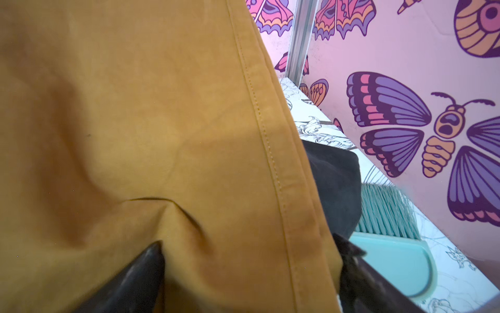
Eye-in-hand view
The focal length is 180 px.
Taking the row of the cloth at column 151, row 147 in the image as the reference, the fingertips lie below it.
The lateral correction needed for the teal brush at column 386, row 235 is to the right.
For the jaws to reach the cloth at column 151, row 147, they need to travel 4.8 cm left, 5.1 cm up and 1.8 cm forward.
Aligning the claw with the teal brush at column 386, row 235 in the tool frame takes 14.4 cm right and 6.3 cm down.
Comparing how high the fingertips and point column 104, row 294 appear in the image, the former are higher.
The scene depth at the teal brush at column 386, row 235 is 18.1 cm.
